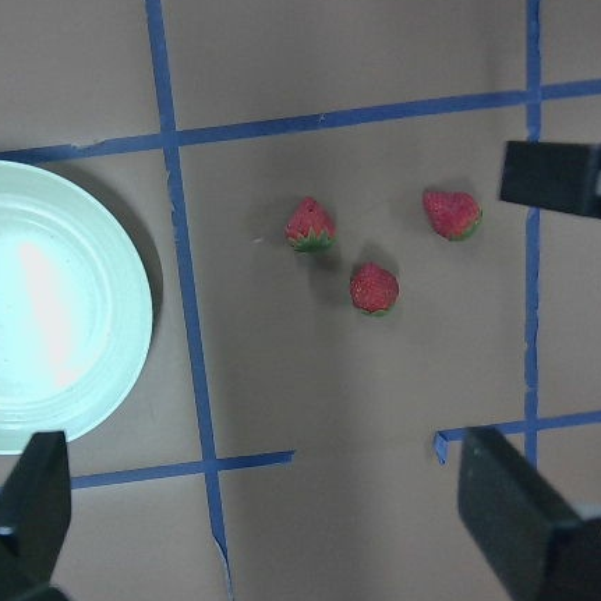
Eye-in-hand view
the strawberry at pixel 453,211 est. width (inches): 1.3
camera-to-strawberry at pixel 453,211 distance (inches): 16.3
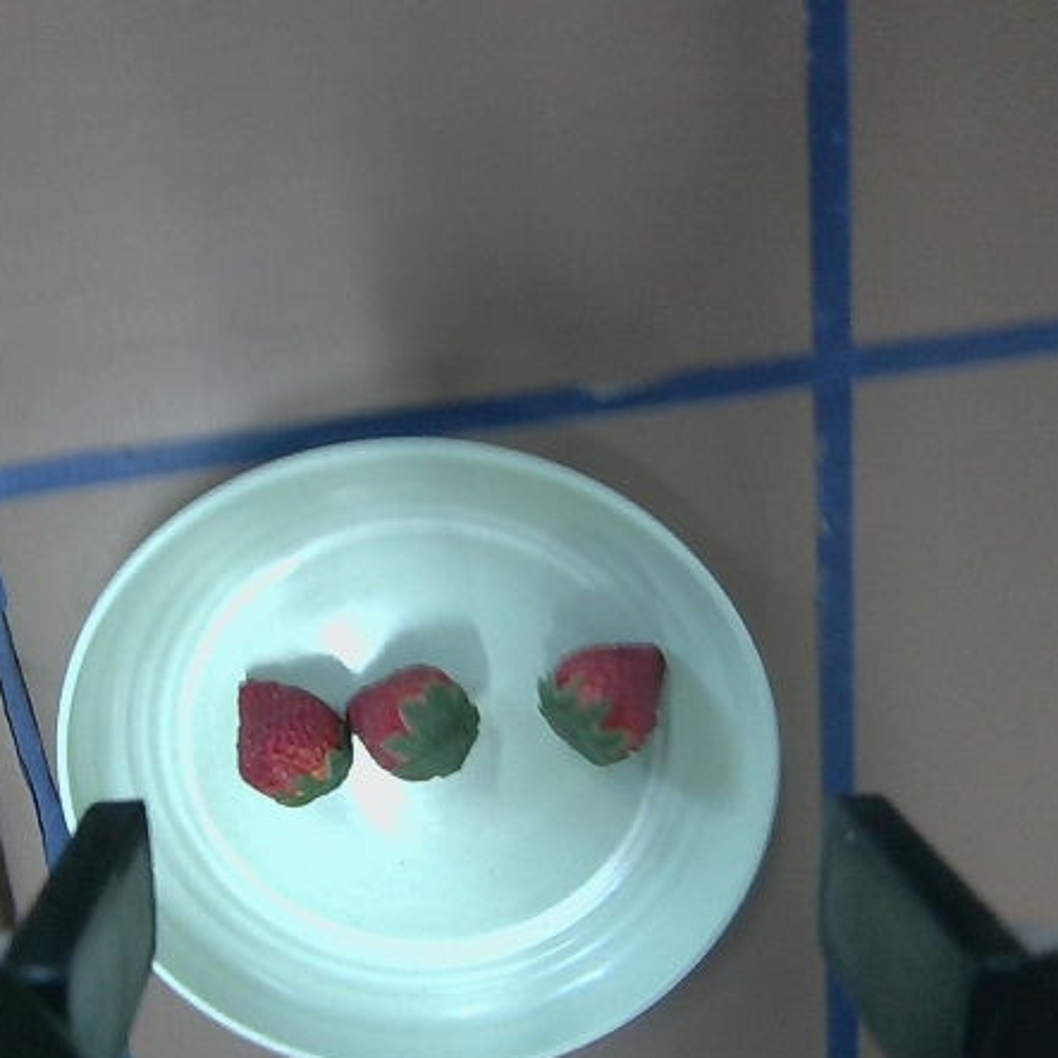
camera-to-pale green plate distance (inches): 13.5
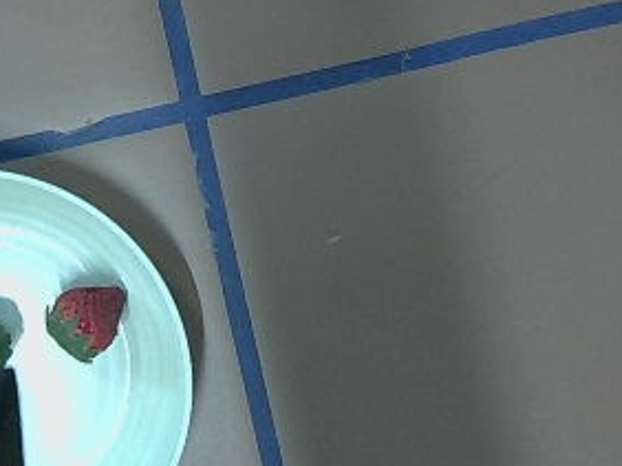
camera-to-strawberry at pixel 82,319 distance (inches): 17.7
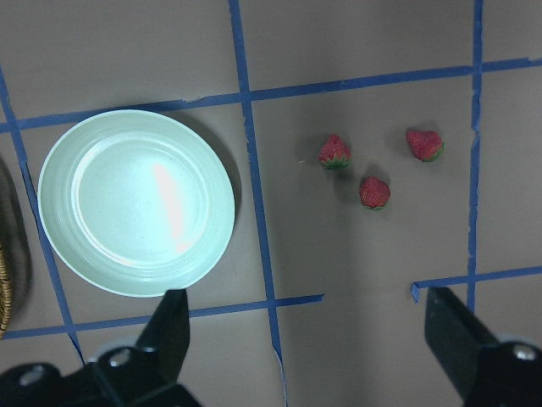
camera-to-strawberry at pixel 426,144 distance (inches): 15.6
